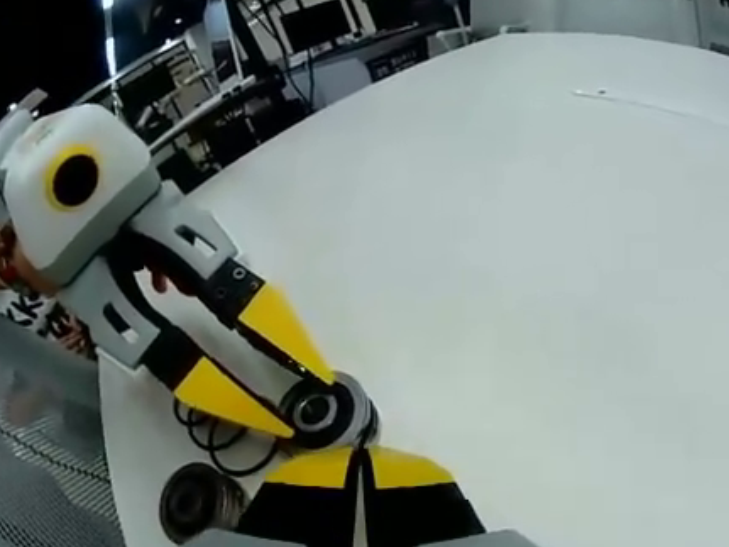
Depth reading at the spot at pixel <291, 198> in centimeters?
34.6

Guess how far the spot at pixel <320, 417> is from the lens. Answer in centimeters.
13.0

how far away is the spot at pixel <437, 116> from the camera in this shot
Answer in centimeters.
39.6

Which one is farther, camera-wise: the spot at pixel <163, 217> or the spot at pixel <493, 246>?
spot at pixel <493, 246>

